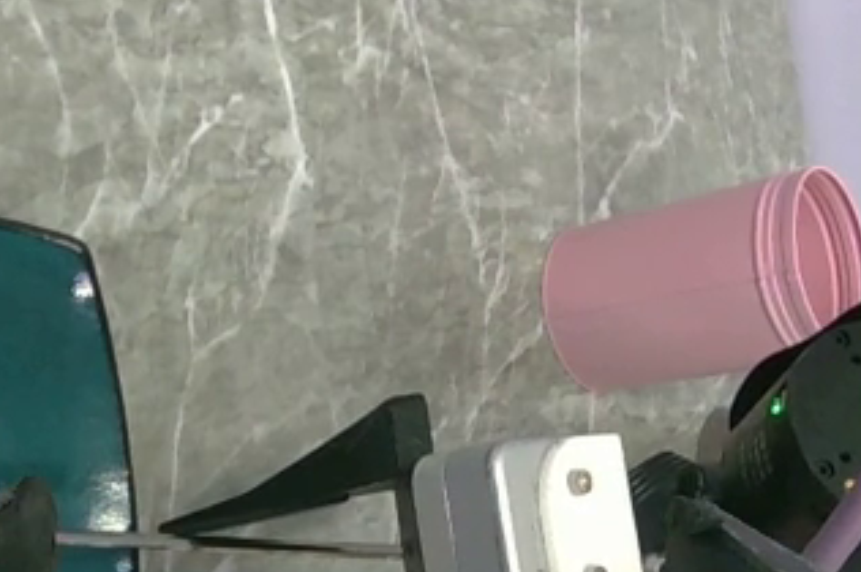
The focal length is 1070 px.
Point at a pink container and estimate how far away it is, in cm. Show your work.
Position in the image: (682, 290)
Endpoints: (685, 202), (729, 371)
Span in the image = √((729 − 685)² + (371 − 202)²) = 175 px
Physical span ≈ 9.6 cm
Distance from the camera = focal length × physical span ÷ span in the image = 1070 × 9.6 ÷ 175 = 58.7 cm
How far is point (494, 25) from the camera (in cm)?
63.2
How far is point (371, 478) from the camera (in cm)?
28.8
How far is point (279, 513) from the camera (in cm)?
32.0
